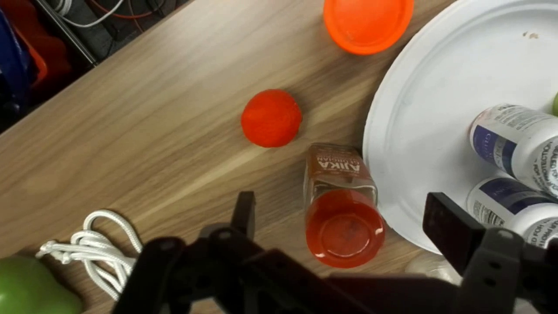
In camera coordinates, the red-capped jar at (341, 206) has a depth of 17 cm.
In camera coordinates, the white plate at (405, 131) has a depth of 26 cm.
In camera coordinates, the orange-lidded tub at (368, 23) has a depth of 19 cm.
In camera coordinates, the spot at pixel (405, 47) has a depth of 22 cm.
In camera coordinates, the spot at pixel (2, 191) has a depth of 31 cm.
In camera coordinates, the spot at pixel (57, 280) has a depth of 34 cm.
